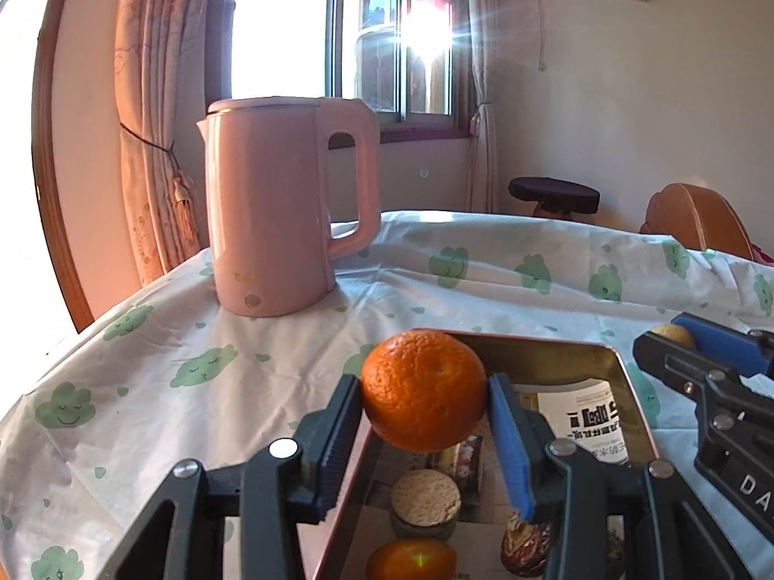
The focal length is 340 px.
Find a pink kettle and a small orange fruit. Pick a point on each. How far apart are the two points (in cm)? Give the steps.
Pink kettle: at (273, 249), depth ≈ 30.4 cm
Small orange fruit: at (422, 379), depth ≈ 10.7 cm
Gap in the image plane ≈ 16.1 cm
Depth gap = 30.4 − 10.7 = 19.7 cm
Straight-line distance = √(gap in the image plane² + depth gap²) = √(16.1² + 19.7²) = 25.4 cm
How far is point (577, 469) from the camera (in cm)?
6.6
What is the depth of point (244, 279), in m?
0.304
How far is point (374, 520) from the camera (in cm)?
14.9
